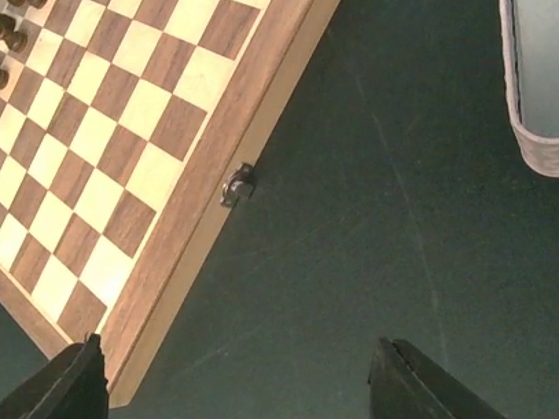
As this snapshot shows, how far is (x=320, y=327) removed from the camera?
264mm

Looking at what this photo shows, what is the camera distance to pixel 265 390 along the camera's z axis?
0.892 feet

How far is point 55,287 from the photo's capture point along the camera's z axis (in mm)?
318

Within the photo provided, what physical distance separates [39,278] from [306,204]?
17.7cm

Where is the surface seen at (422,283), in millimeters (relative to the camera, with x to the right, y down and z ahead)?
(62, 32, 246)

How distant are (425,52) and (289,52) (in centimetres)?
6.6

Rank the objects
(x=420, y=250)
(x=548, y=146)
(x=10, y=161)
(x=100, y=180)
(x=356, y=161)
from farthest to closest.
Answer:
1. (x=10, y=161)
2. (x=100, y=180)
3. (x=356, y=161)
4. (x=420, y=250)
5. (x=548, y=146)

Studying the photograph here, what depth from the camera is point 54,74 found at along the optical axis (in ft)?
1.16

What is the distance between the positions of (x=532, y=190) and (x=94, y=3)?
0.29 metres

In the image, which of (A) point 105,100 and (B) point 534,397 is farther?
(A) point 105,100

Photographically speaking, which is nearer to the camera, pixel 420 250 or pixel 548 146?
pixel 548 146

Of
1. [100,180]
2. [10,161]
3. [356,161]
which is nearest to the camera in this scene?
[356,161]

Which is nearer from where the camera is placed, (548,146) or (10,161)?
(548,146)

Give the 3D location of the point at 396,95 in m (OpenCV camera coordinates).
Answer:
(0.056, -0.055, 0.265)

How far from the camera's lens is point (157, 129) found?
30.0 cm

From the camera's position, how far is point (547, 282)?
0.22m

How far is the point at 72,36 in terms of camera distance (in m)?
0.35

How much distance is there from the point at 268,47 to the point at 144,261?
0.13 metres

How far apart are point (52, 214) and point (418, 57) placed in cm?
23.4

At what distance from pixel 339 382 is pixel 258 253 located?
0.245 ft

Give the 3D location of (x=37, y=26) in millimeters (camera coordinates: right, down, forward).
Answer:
(-177, -134, 372)

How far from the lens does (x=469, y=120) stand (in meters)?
0.25

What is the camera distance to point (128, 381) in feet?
0.98
